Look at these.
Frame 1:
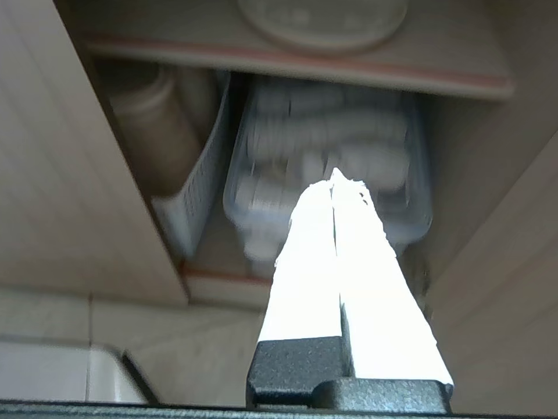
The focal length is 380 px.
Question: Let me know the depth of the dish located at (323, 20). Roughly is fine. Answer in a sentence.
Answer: The scene depth at the dish located at (323, 20) is 45 cm.

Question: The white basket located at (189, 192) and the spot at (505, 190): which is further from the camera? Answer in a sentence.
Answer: For the white basket located at (189, 192) versus the spot at (505, 190), the deeper object is the white basket located at (189, 192).

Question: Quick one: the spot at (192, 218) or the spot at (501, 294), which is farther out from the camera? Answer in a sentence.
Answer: Of the spot at (501, 294) and the spot at (192, 218), the one farther from the camera is the spot at (192, 218).

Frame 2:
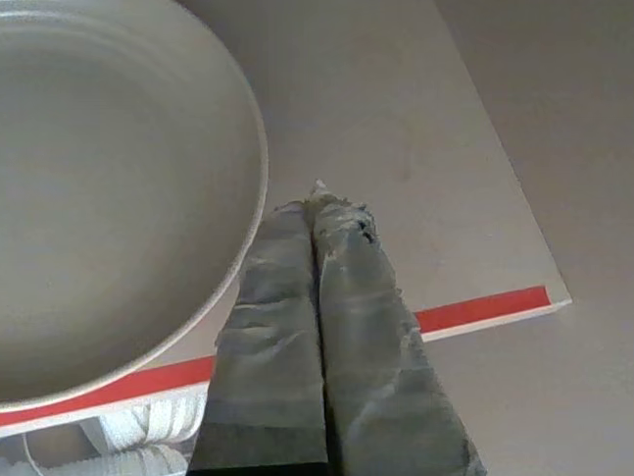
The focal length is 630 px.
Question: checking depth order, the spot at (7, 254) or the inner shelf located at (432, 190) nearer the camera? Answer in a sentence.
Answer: In the comparison between the spot at (7, 254) and the inner shelf located at (432, 190), the closer to the camera is the spot at (7, 254).

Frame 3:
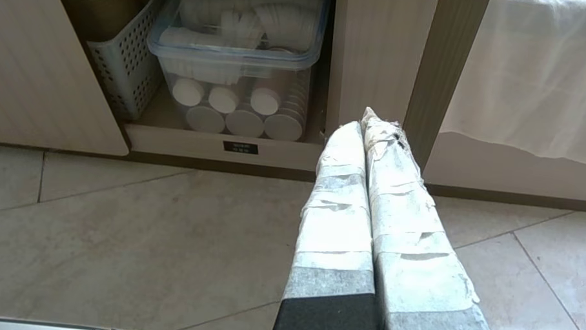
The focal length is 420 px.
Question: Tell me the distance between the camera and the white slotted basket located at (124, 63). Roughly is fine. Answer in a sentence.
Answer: The white slotted basket located at (124, 63) appears at a camera distance of 82 cm.

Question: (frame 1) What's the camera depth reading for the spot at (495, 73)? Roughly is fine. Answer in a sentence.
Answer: From where the picture was taken, the spot at (495, 73) is about 40 cm away.

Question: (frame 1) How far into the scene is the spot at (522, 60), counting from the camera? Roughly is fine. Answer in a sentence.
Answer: The photo places the spot at (522, 60) at a depth of 37 cm.

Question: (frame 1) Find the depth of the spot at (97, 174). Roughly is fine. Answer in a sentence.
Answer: The camera sees the spot at (97, 174) at a depth of 41 cm.

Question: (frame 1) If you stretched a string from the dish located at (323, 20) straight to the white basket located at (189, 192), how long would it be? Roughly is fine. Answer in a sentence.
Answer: A straight line from the dish located at (323, 20) to the white basket located at (189, 192) would be 32 cm long.

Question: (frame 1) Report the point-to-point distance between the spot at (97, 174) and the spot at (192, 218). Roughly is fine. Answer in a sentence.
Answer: Between the spot at (97, 174) and the spot at (192, 218), the distance is 25 cm.

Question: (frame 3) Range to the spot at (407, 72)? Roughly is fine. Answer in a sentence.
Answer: The spot at (407, 72) lies at roughly 63 cm from the camera.

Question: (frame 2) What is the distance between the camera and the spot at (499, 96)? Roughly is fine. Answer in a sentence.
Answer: From the lens, the spot at (499, 96) is about 30 cm away.

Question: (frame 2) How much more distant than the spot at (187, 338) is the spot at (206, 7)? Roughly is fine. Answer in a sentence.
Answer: Relative to the spot at (187, 338), the spot at (206, 7) is further back by 7 cm.

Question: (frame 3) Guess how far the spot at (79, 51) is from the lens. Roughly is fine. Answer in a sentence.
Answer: The estimated depth of the spot at (79, 51) from the camera is 69 cm.

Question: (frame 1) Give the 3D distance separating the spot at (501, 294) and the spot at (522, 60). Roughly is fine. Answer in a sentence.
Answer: The vector from the spot at (501, 294) to the spot at (522, 60) has a length of 25 cm.

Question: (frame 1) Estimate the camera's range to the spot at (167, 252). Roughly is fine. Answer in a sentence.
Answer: The camera sees the spot at (167, 252) at a depth of 55 cm.

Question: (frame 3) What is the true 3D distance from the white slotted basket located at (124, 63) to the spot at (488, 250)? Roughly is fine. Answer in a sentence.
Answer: distance from the white slotted basket located at (124, 63) to the spot at (488, 250) is roughly 80 cm

